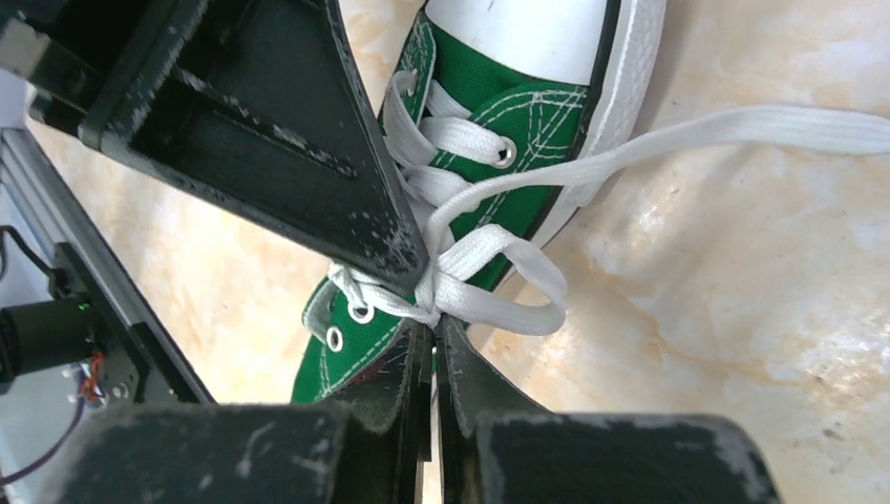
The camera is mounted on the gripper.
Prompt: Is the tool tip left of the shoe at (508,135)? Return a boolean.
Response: true

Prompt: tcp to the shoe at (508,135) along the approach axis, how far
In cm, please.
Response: 3.5 centimeters

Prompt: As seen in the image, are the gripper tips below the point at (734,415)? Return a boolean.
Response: false

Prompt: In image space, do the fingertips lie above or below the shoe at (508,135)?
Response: below

